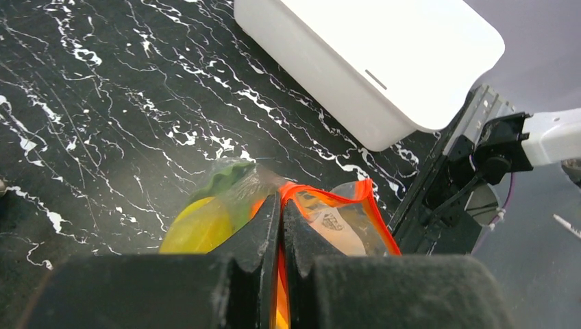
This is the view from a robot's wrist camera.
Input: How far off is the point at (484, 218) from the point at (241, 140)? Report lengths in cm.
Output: ~45.6 cm
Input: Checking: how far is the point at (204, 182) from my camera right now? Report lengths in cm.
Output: ~41.7 cm
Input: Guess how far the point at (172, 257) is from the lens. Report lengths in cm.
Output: ~3.5 cm
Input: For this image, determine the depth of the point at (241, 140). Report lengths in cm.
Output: ~45.9 cm
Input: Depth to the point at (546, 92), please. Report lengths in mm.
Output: ~618 mm
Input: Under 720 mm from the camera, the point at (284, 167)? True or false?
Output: true
